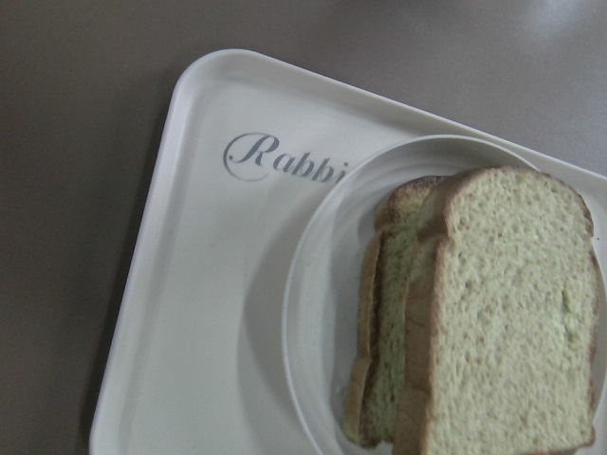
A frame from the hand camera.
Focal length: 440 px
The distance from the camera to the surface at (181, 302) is 206 mm.
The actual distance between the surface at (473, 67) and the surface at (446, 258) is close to 155 mm.
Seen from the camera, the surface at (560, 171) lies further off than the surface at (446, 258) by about 99 mm.
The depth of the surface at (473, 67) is 289 mm.
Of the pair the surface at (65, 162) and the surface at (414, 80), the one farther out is the surface at (414, 80).
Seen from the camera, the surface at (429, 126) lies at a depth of 264 mm.
